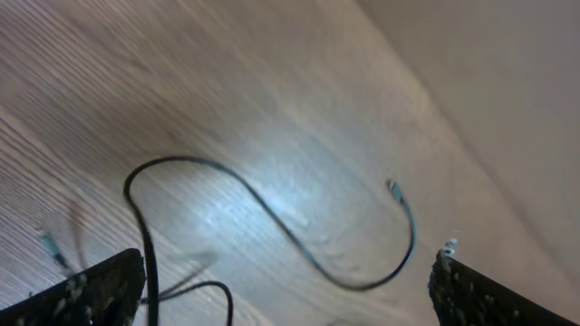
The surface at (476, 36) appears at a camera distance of 32 cm.
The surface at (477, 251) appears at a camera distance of 46 cm.
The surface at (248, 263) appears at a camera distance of 35 cm.
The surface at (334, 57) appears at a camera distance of 38 cm.
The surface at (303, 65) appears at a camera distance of 36 cm.
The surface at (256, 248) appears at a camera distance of 35 cm.
